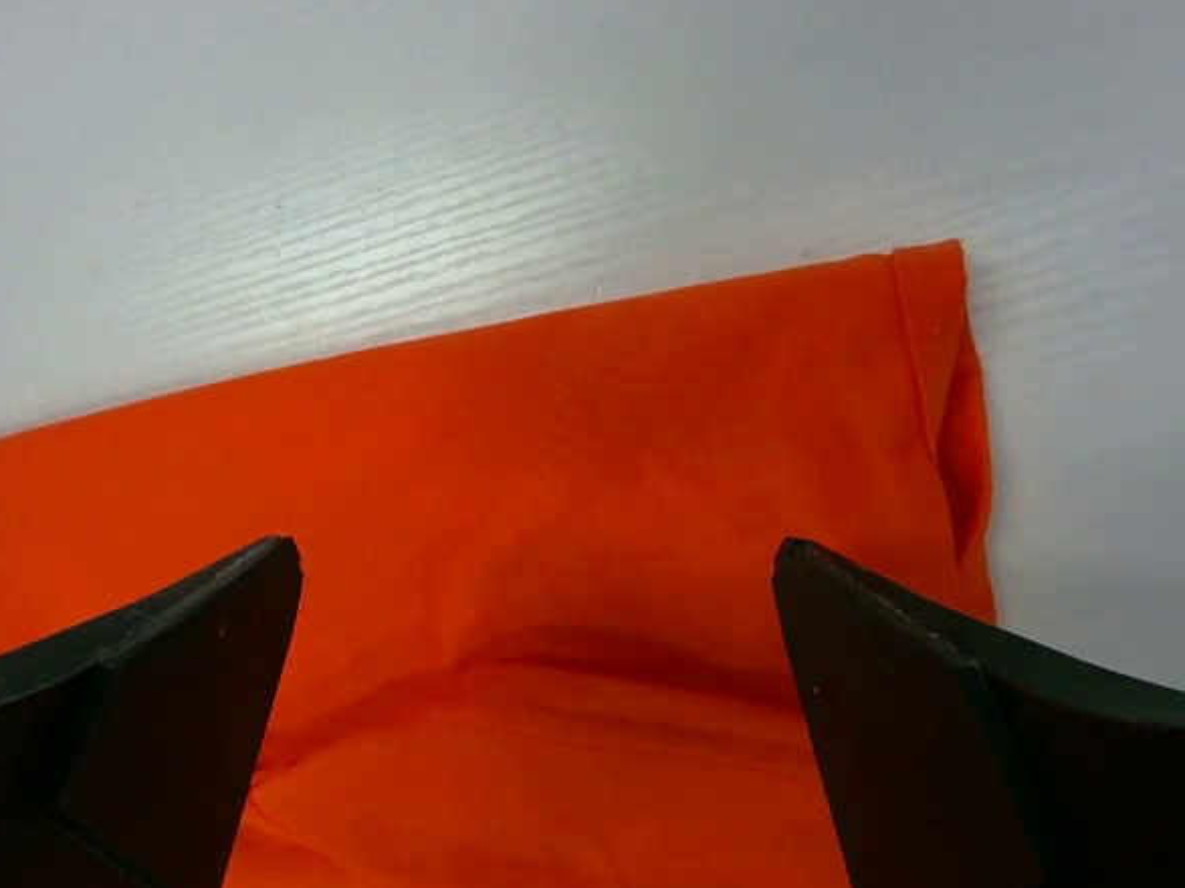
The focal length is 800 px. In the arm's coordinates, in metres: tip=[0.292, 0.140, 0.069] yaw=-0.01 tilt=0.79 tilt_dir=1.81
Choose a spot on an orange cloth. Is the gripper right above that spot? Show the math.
Orange cloth: pixel (535, 729)
Where the gripper would land: (589, 506)
Offset right in the picture ≈ -0.014 m
Offset up in the picture ≈ -0.059 m
Picture right, in the arm's axes = (cos(yaw), sin(yaw)) = (cos(-0.01), sin(-0.01)) = (1.000, -0.010)
Picture up, in the arm's axes = (-sin(yaw), cos(yaw)) = (0.010, 1.000)
Move = offset right × picture right + offset up × picture up = -0.014 × (1.000, -0.010) + (-0.059) × (0.010, 1.000) = (-0.015, -0.059) m
New position = tip + move = (0.292, 0.140) + (-0.015, -0.059) = (0.277, 0.081) m
Distance to move = √((-0.015)² + (-0.059)²) = 0.061 m
Lined up (within 0.02 m)? 0.061 ≥ 0.02, so no
